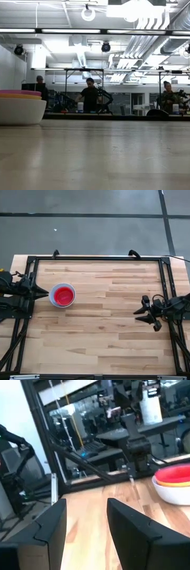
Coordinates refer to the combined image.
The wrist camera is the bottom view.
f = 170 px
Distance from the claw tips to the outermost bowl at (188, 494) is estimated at 0.402 m.
